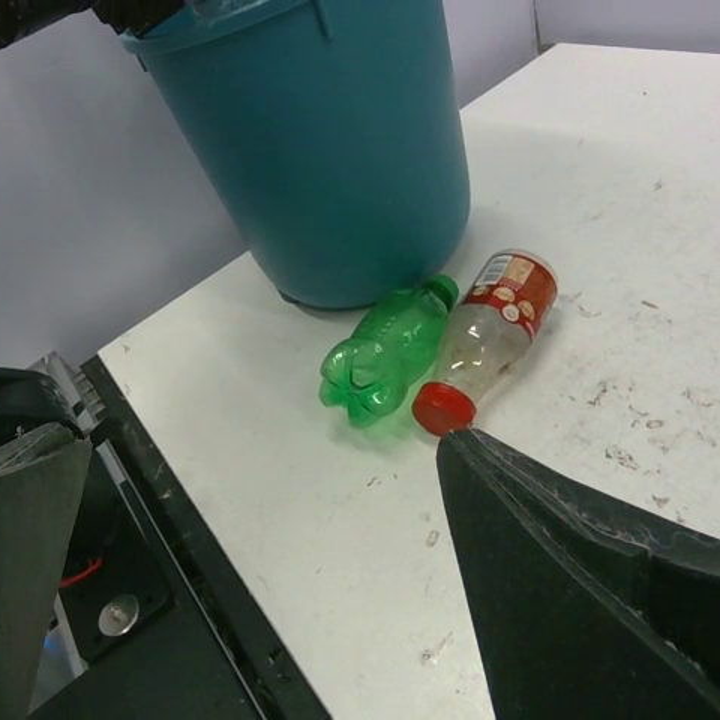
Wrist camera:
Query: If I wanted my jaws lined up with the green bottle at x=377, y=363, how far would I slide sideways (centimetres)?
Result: 7.4 centimetres right
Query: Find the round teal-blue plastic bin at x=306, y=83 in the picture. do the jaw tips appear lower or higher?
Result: Lower
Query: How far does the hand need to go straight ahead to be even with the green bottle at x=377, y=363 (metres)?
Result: 0.199 metres
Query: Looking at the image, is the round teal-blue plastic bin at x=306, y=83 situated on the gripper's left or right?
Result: Right
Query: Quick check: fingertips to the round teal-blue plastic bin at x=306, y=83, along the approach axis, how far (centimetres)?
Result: 31.6 centimetres
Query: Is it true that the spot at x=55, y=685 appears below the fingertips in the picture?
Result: Yes
